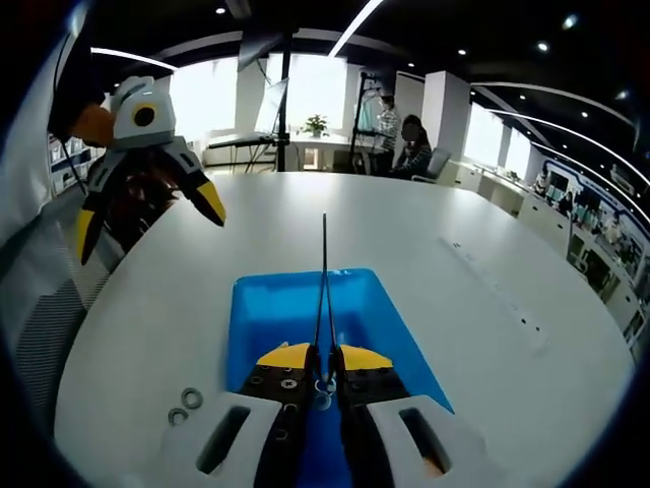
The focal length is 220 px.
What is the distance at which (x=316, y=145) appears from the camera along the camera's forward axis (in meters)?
1.998

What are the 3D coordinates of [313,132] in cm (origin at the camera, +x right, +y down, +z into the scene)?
(-19.0, -162.1, 268.6)

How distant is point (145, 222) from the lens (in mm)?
700

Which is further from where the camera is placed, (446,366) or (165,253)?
(165,253)

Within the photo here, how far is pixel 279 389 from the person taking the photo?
0.064 meters

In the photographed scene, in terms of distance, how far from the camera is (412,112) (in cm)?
337.7

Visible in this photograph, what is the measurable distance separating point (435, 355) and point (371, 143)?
83.54 inches

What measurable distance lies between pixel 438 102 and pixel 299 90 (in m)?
2.500

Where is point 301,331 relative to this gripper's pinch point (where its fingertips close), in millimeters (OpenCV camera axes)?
(-28, 14, 59)

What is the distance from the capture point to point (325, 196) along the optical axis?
0.506 meters

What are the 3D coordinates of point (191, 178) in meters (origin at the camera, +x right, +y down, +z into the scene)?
(-0.137, -0.071, 0.178)

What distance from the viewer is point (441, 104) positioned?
8.919 ft

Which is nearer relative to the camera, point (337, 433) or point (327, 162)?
point (337, 433)

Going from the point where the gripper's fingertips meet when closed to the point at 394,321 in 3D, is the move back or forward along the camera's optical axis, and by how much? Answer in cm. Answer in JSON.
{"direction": "forward", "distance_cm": 2.3}

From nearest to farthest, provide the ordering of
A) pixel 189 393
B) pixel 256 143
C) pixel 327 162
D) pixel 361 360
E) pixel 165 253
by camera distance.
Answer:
pixel 361 360 → pixel 189 393 → pixel 165 253 → pixel 256 143 → pixel 327 162

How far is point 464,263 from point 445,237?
0.091 m

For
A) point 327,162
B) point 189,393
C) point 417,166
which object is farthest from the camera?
point 327,162

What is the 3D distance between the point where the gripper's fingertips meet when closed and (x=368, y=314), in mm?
68

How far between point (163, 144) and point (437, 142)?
401.1 centimetres

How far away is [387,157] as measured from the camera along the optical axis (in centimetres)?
213.9

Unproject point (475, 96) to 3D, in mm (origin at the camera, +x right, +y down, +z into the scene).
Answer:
(3158, -3241, 2828)

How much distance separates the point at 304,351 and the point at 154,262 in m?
0.279

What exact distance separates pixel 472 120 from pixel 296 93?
11.844ft

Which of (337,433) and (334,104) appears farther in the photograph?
(334,104)

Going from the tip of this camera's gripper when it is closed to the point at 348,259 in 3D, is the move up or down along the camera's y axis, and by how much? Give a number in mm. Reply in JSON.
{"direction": "up", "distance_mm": 47}

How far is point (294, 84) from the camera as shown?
2.982m

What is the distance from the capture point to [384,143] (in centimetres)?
200.8
